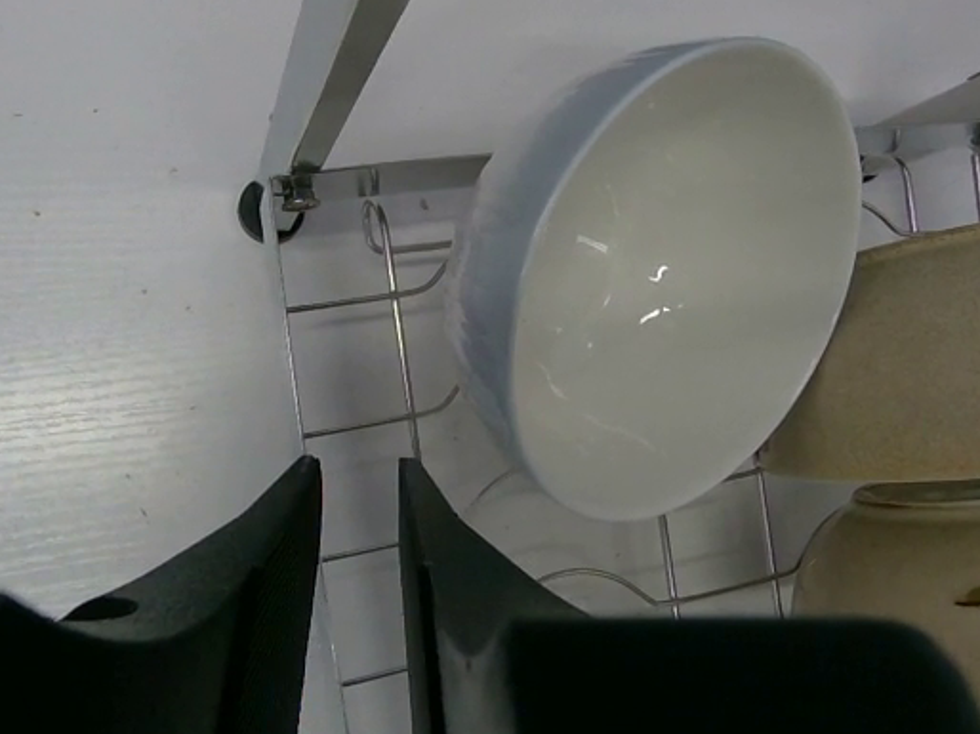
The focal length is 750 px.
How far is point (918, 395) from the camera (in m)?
0.20
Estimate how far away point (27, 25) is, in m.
0.26
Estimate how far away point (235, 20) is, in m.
0.27
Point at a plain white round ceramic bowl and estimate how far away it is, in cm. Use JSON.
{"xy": [653, 252], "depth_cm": 21.9}
